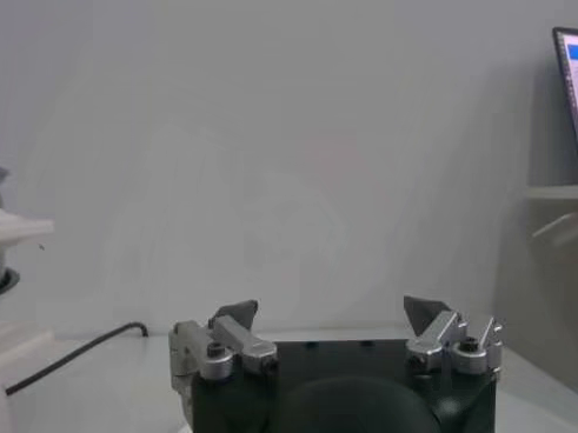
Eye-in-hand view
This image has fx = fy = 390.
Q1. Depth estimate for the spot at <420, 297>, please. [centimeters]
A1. 62.6 centimeters

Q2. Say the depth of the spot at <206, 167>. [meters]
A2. 0.577 meters

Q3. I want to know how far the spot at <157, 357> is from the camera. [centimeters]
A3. 49.0 centimeters

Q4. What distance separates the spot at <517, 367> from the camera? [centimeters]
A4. 44.5 centimeters

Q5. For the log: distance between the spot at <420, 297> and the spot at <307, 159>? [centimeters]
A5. 29.2 centimeters

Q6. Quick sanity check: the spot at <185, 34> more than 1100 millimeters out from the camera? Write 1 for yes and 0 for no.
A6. 0

